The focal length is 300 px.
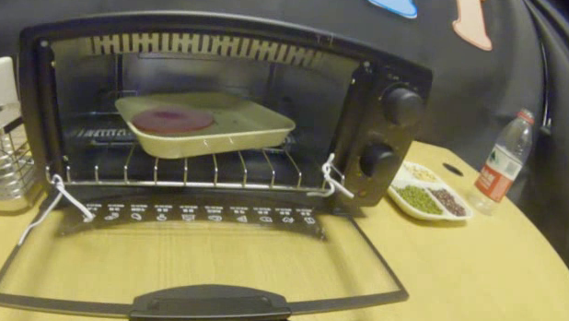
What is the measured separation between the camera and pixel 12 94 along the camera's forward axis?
11.09 inches

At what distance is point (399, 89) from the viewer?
0.25 meters

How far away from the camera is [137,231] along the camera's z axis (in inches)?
9.14

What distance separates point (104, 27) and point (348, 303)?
0.27 meters

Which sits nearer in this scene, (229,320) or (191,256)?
(229,320)

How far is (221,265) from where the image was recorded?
0.22 m

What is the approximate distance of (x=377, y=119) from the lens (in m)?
0.27

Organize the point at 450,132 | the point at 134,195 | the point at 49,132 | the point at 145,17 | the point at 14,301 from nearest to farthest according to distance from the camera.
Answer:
the point at 14,301, the point at 145,17, the point at 49,132, the point at 134,195, the point at 450,132

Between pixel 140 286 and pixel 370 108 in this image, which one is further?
pixel 370 108

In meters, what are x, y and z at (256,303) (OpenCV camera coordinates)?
(-0.013, 0.089, 0.145)

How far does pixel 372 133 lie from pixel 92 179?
0.875 feet

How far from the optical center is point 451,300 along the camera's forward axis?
24.6 centimetres

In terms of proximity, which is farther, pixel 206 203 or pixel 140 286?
pixel 206 203

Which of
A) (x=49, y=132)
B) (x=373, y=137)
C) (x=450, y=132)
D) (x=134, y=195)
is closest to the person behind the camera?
(x=49, y=132)

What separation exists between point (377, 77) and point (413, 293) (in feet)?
0.74

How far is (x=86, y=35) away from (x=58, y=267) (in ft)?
0.69

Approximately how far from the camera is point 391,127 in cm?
27.2

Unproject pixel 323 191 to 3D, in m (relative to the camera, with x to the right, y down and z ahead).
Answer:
(0.040, 0.034, 0.298)

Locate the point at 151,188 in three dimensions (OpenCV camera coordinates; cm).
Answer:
(-12.4, 2.7, 25.5)

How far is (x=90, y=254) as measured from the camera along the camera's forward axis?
192 mm

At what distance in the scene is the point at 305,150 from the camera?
13.53 inches

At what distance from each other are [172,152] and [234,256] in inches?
4.51

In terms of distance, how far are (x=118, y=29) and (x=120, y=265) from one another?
8.24 inches
